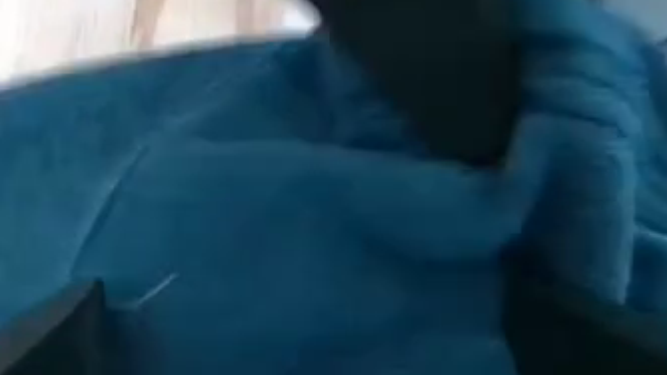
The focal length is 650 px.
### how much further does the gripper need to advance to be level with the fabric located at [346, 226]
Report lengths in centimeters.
0.7 centimeters

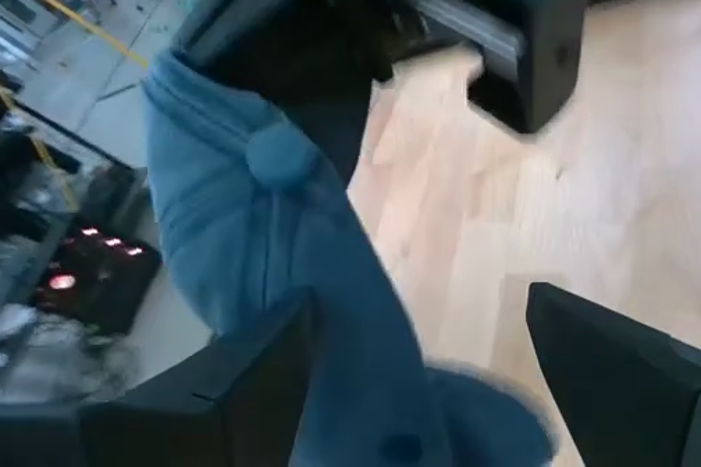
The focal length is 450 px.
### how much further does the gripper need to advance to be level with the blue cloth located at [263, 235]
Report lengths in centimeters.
0.5 centimeters

